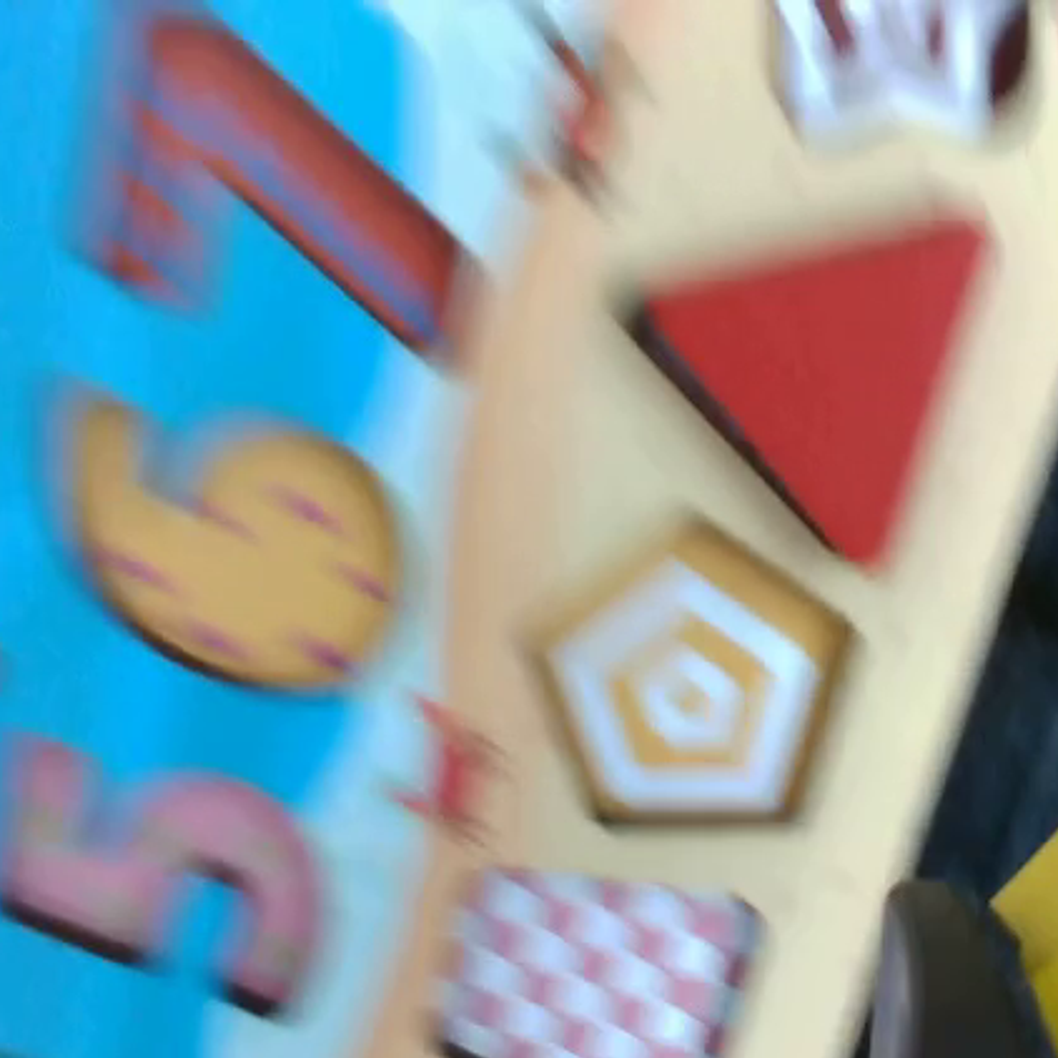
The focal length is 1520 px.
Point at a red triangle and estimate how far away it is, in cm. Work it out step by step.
Pixel: (836, 354)
Opposite edges: (643, 303), (936, 401)
Size in pixels = √((936 - 643)² + (401 - 303)²) = 309 px
True size ≈ 3.1 cm
Depth = focal length · true size / size in pixels = 1520 · 3.1 / 309 = 15.2 cm
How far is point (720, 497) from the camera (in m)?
0.161
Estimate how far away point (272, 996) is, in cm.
17.3
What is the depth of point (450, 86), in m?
0.152
